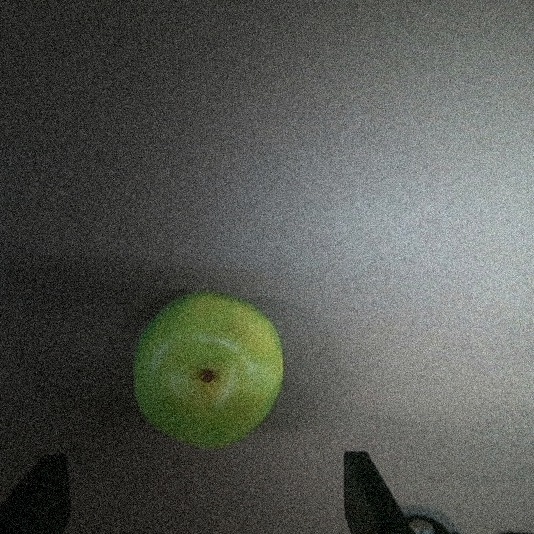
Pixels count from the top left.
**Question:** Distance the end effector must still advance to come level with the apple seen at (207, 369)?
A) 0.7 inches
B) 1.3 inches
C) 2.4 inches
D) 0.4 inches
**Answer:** C

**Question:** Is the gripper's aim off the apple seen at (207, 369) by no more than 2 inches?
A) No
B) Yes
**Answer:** B

